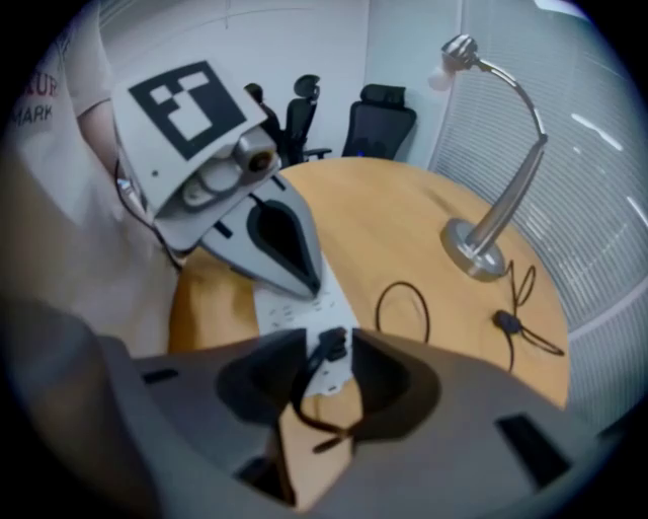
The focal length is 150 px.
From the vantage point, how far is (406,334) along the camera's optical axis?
153 mm

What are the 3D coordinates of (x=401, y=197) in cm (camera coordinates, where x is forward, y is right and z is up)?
(36.0, 19.2, 15.1)

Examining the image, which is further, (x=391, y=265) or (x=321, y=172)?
(x=321, y=172)

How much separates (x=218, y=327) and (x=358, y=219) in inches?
11.00

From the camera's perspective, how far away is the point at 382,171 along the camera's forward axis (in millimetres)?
471

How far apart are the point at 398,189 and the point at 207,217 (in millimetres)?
449

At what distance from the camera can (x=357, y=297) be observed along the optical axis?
182 mm

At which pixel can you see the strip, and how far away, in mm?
(288, 314), 148 mm

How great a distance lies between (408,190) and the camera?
39.5 cm

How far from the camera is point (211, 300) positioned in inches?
6.45

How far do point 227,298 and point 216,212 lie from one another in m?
0.13

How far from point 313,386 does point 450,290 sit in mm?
224

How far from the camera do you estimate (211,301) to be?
16.3 cm

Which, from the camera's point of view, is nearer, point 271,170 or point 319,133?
point 271,170

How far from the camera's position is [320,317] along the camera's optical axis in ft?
0.47

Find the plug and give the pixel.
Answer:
[330, 342]

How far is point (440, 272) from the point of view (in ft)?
0.70

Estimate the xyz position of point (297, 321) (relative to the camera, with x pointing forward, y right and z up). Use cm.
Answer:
(14.2, -3.0, -6.6)

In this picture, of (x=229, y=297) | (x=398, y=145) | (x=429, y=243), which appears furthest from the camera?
(x=398, y=145)
